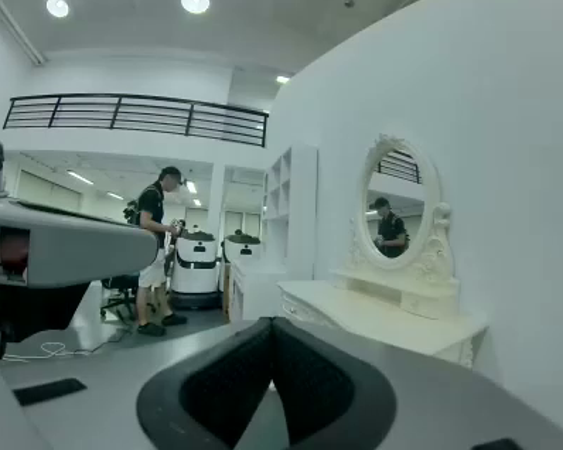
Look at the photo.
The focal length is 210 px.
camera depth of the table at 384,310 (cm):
78
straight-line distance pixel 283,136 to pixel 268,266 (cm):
188
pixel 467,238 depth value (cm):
65
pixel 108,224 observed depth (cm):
9
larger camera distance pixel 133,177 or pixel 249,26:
pixel 133,177
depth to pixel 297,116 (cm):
241
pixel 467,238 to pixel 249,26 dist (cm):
500
